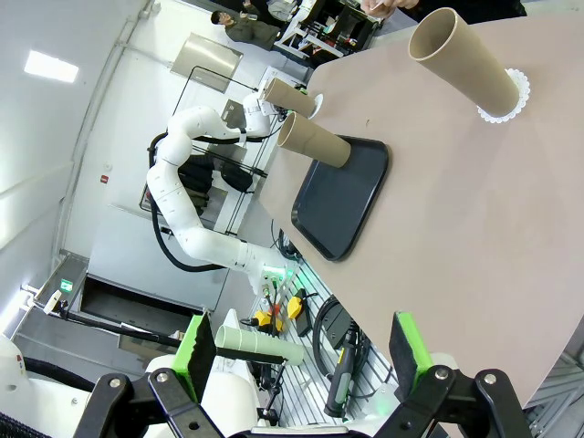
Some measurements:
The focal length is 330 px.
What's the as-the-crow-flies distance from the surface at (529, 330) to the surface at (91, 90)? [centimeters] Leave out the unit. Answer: 450.7
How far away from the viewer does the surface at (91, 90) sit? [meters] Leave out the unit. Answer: 3.325
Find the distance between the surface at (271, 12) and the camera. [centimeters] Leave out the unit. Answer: 367.3
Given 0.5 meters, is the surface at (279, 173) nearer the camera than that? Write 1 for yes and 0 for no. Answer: 0
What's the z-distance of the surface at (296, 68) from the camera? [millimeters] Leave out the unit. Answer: 4228
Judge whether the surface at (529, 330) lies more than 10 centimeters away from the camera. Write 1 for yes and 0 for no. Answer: 1
